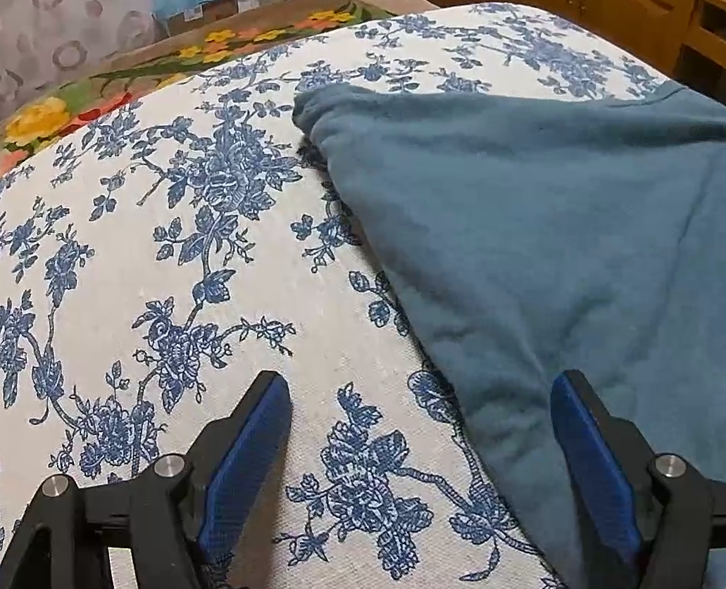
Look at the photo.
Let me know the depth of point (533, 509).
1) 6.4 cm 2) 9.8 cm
2)
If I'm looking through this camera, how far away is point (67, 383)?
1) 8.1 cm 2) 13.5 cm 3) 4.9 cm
2)
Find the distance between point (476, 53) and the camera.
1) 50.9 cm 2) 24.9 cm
2)
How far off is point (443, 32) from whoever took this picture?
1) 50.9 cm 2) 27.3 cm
2)
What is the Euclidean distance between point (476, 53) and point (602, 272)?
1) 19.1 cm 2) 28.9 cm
1)
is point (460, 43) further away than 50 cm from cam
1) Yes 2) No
2)
